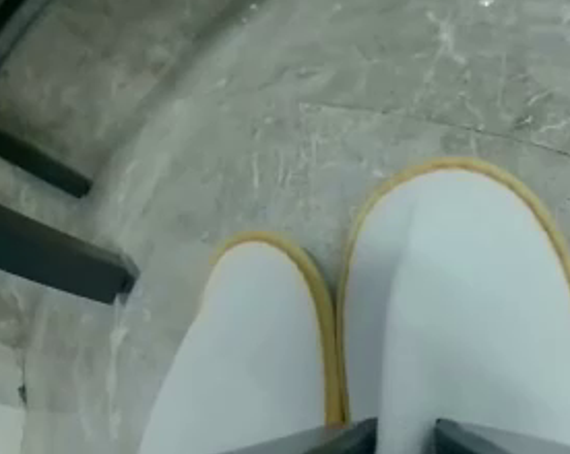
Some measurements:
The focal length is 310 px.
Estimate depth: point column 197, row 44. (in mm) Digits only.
662
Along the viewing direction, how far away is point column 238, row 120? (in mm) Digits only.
331
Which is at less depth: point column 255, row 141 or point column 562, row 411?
point column 562, row 411
